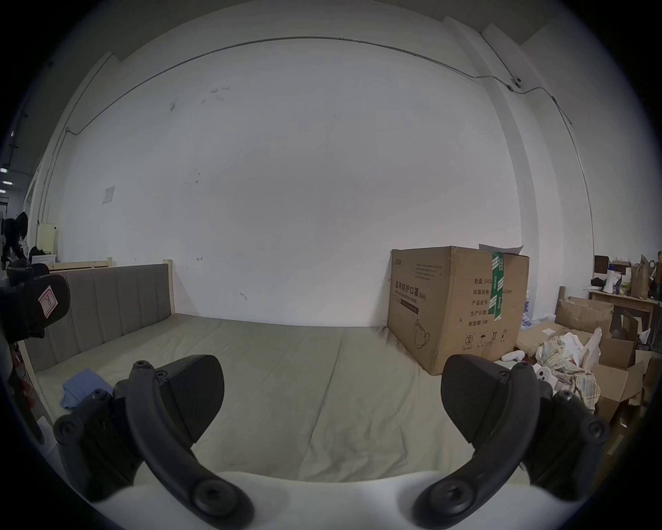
Question: Work out how far point column 244, row 191 is from point column 219, row 159. Use inches. Just the number.
Answer: 13.4

Question: Point column 244, row 191 is how far from the camera? Use inches. Just the number.
Answer: 43.5

Question: Please verify whether the lens is less than 60 inches from point column 224, row 174.
Answer: Yes.

Question: Which of point column 369, row 312 or point column 274, row 379 is the shorter distance from the camera?
Answer: point column 274, row 379

Question: closest to cam between point column 483, row 267 and point column 219, row 305?
Answer: point column 483, row 267

Question: Find the distance between point column 219, row 159 and the camera. Use inches. Just the number.
Answer: 42.4

Question: Q: distance between point column 219, row 305 and point column 369, row 312? Use inches. Just the number.
Answer: 38.2

Question: Not the pixel distance, the real one: how far is point column 224, row 174 from point column 274, row 379? Use inches. Just the number.
Answer: 48.3

